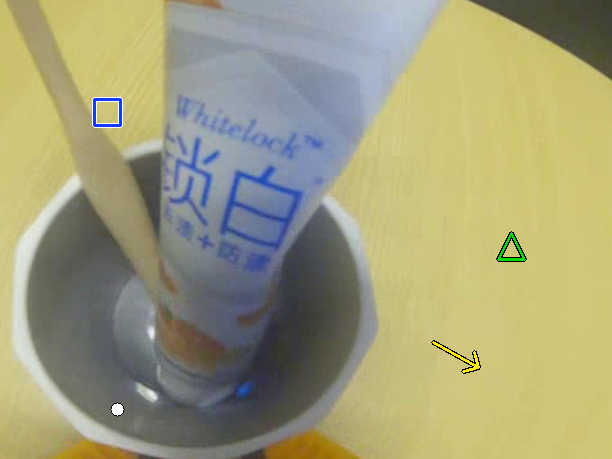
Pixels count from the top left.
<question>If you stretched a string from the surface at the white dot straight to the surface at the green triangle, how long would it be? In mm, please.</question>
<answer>224</answer>
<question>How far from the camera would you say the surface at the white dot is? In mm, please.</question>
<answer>90</answer>
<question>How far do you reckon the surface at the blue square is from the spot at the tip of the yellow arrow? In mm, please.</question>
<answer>256</answer>
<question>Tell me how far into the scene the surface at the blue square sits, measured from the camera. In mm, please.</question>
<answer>202</answer>
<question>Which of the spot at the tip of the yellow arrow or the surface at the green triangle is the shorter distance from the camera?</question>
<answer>spot at the tip of the yellow arrow</answer>
